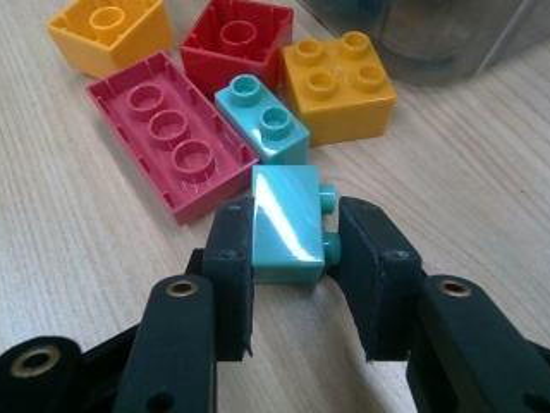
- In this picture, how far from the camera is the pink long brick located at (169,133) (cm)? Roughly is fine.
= 13
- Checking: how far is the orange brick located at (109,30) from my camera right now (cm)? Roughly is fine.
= 13
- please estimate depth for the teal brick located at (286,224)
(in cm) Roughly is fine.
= 9
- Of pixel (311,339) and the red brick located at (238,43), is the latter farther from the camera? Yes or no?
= yes
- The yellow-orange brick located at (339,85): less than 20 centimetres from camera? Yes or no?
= yes
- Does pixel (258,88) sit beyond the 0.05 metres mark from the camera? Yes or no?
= yes
